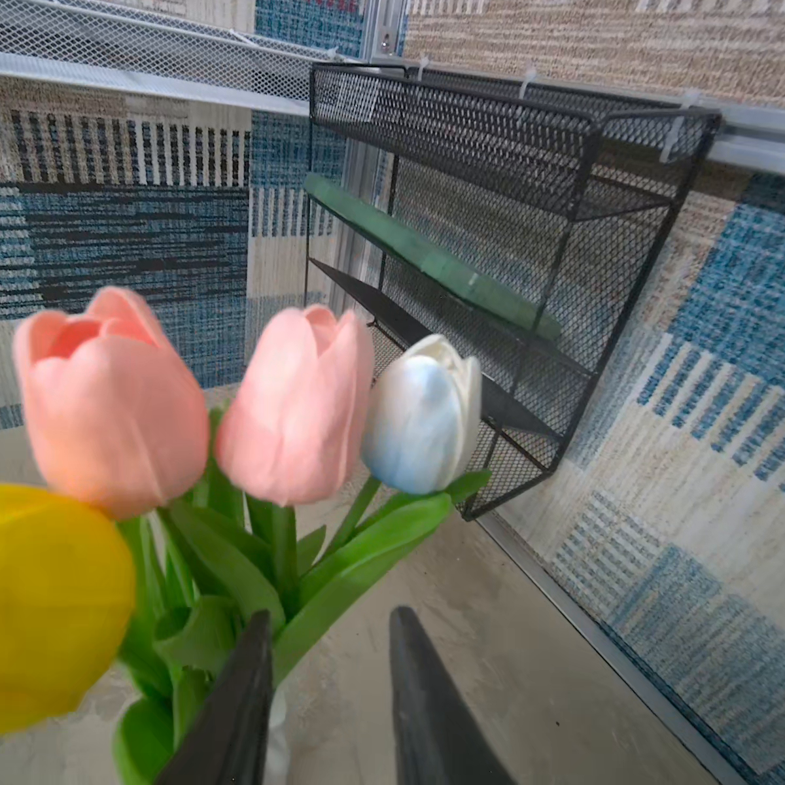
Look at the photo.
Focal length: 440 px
[request] If this photo were flipped top-to-bottom, which side of the bloom at x=420, y=434 would the pink tulip at x=115, y=415 be on: right or left?
[reply] left
[request] Looking through the camera, which side of the pink tulip at x=115, y=415 does the bloom at x=420, y=434 not sit on, right or left?
[reply] left
[request] Is `depth(the bloom at x=420, y=434) - depth(the pink tulip at x=115, y=415)` negative or positive?
[reply] positive
[request] If the pink tulip at x=115, y=415 and the bloom at x=420, y=434 were slid sideways until both sat on one line of sight from the camera, which would block the view of the other, the bloom at x=420, y=434 or the pink tulip at x=115, y=415?
[reply] the pink tulip
